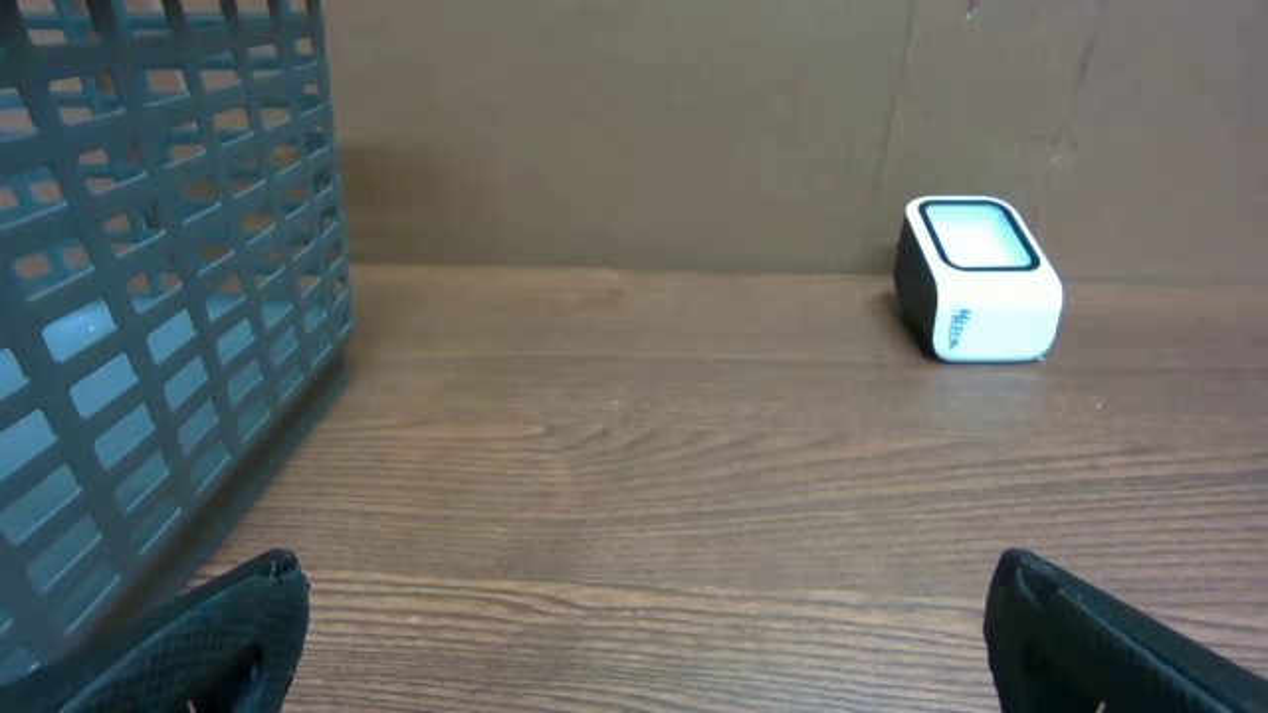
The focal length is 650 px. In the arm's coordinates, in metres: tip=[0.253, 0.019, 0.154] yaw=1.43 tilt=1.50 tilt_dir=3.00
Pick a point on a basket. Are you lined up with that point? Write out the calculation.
Basket: pixel (179, 298)
Spot straight below the gripper: below the picture
Offset right in the picture ≈ -0.186 m
Offset up in the picture ≈ 0.171 m
Picture right, in the arm's axes = (cos(yaw), sin(yaw)) = (cos(1.43), sin(1.43)) = (0.140, 0.990)
Picture up, in the arm's axes = (-sin(yaw), cos(yaw)) = (-0.990, 0.140)
Move = offset right × picture right + offset up × picture up = -0.186 × (0.140, 0.990) + 0.171 × (-0.990, 0.140) = (-0.195, -0.160) m
Goal = tip + move = (0.253, 0.019) + (-0.195, -0.160) = (0.058, -0.141) m
Length of the move = √((-0.195)² + (-0.160)²) = 0.252 m
Lined up (within 0.02 m)? 0.252 ≥ 0.02, so no
